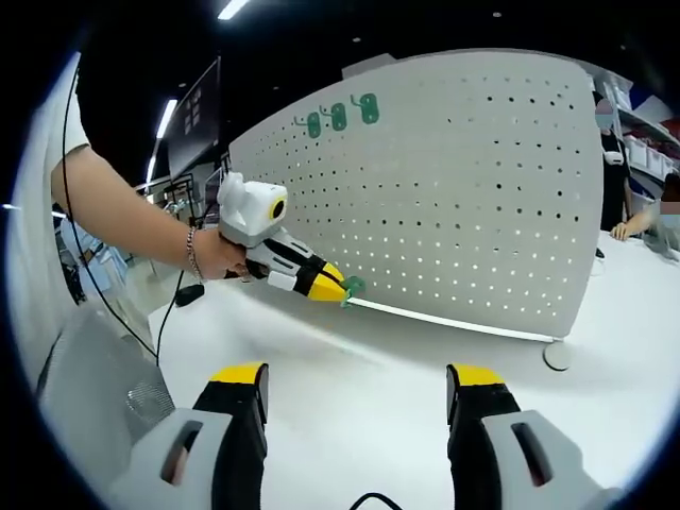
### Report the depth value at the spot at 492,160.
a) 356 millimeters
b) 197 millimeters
b) 197 millimeters

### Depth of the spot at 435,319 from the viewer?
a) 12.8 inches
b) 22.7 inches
a) 12.8 inches

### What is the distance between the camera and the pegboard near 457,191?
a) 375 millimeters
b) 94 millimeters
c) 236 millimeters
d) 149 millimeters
c) 236 millimeters

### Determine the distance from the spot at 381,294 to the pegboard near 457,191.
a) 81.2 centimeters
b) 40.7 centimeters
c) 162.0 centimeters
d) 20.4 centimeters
d) 20.4 centimeters

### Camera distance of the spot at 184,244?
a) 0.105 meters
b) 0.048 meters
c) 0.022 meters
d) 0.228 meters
d) 0.228 meters

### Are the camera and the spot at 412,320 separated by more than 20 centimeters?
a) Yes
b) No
a) Yes

